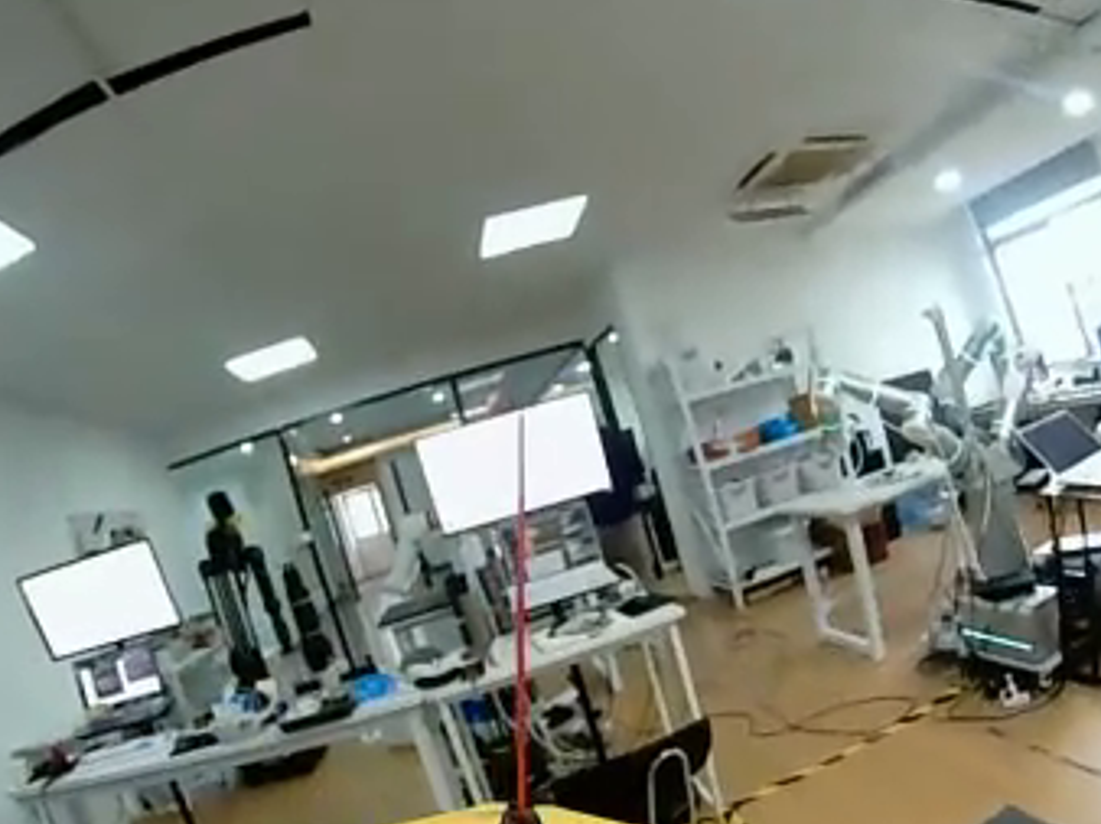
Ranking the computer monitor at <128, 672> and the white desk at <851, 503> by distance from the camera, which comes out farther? the white desk
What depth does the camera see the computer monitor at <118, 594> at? approximately 2.174 metres
